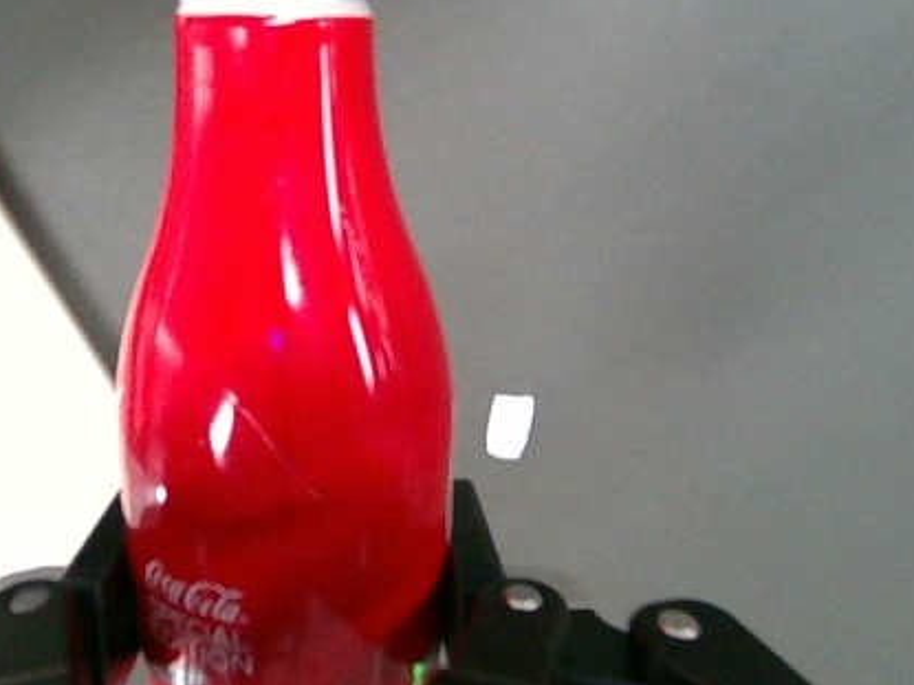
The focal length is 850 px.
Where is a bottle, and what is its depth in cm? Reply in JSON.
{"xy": [283, 360], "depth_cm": 10.5}
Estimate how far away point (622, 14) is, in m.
0.348
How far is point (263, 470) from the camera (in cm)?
10.6
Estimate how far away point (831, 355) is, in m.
0.368
